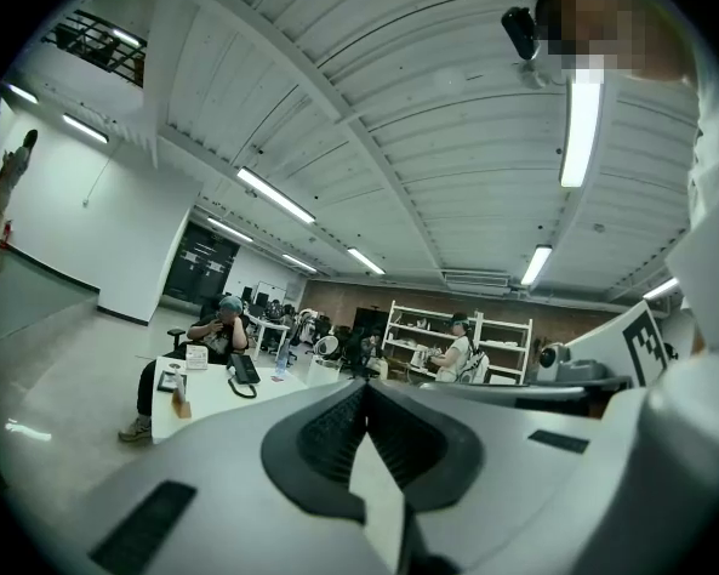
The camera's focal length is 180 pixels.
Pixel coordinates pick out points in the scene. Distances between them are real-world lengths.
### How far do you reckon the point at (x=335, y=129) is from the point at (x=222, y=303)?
about 1.969 metres

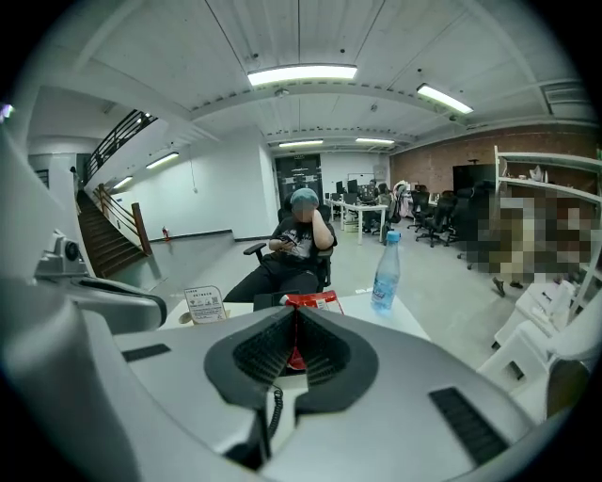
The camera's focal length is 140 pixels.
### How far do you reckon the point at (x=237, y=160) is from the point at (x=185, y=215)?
about 2.234 metres

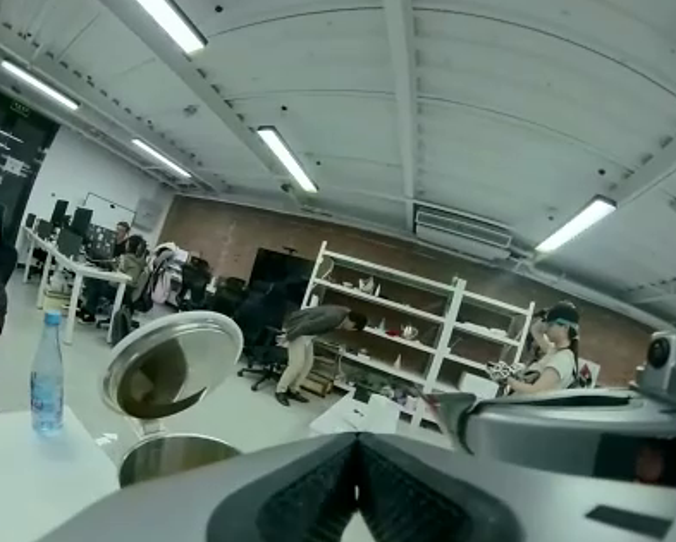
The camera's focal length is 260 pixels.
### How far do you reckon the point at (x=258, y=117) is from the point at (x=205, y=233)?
about 2.927 metres

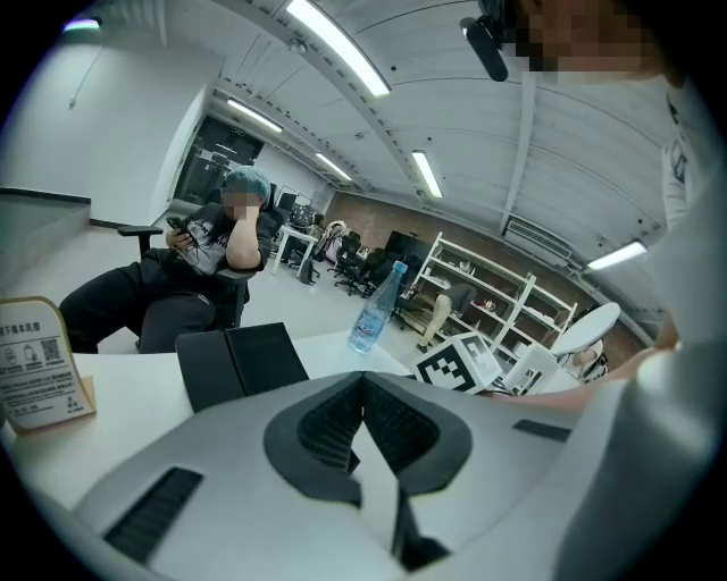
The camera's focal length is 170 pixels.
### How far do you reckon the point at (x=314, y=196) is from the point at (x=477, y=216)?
about 4.517 metres

